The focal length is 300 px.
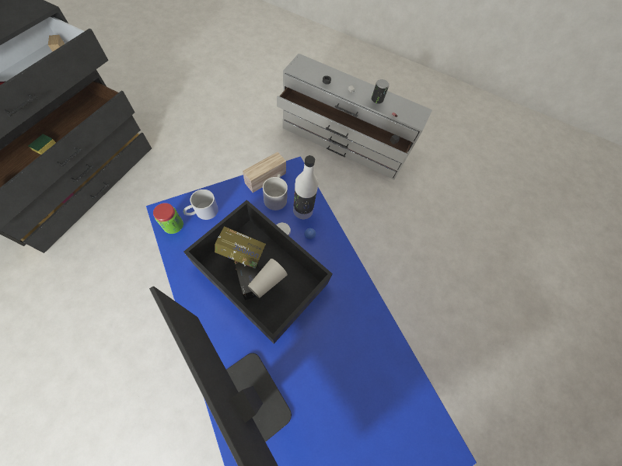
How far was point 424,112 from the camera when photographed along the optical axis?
5.710ft

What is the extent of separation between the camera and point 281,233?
3.148 feet

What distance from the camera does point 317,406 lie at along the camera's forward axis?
34.01 inches

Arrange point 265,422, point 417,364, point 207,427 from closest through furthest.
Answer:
point 265,422
point 417,364
point 207,427

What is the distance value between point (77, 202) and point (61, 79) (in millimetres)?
676

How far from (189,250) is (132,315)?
3.058 ft

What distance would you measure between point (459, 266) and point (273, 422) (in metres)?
1.477

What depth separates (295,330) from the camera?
0.949 meters

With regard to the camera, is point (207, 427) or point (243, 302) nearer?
point (243, 302)

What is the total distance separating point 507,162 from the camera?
2.259 m

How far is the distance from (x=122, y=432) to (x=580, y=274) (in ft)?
8.867

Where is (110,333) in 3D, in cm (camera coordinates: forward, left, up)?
(150.4, 101.6, -50.9)

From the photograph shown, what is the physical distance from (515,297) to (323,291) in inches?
56.42

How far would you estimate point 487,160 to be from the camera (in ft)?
7.386

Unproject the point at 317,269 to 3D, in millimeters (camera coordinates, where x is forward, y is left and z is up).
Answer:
(955, -21, -119)

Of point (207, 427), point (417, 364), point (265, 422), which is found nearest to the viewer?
point (265, 422)

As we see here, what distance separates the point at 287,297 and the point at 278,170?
49.0 centimetres

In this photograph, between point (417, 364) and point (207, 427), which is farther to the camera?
point (207, 427)

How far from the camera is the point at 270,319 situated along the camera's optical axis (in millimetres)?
954

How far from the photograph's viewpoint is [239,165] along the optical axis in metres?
2.021

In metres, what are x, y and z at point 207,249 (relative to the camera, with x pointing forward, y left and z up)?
(0.992, 0.346, -0.056)

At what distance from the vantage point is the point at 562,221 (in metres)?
2.067
